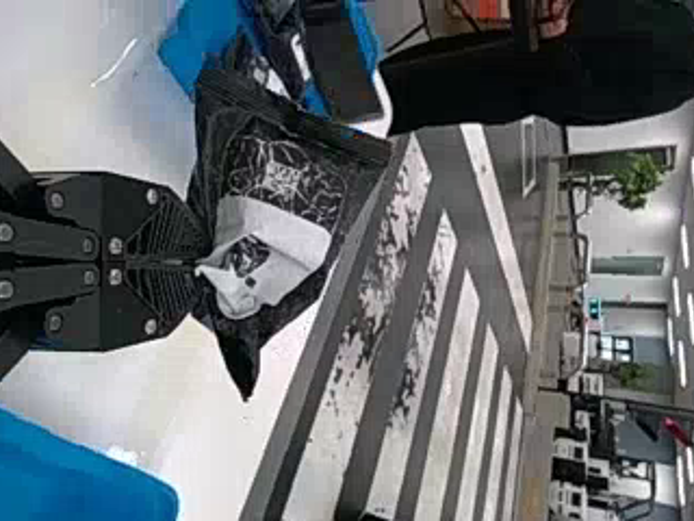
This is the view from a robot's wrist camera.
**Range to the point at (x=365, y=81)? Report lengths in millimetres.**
644 mm

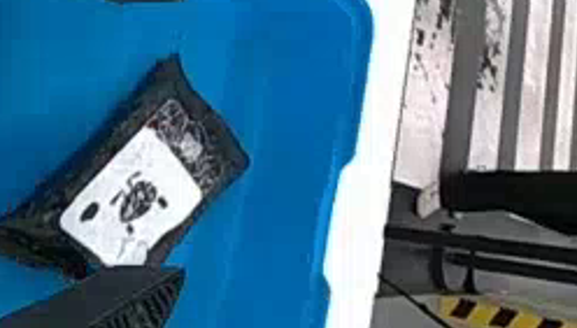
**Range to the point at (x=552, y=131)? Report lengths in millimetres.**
3677 mm

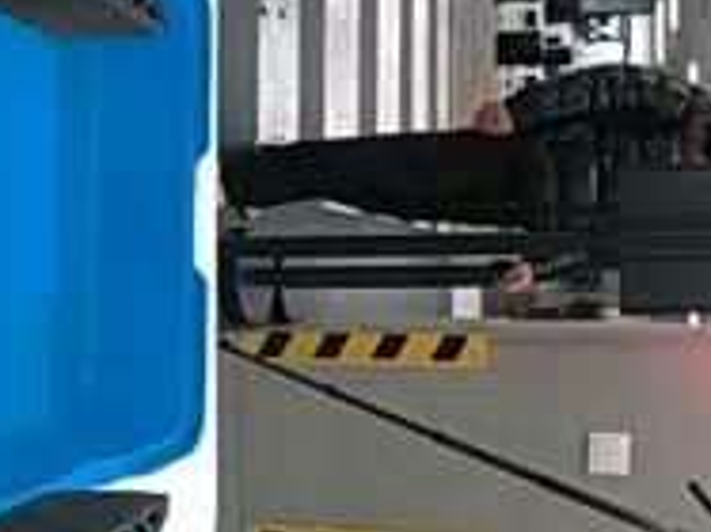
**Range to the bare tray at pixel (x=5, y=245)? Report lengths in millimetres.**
520 mm

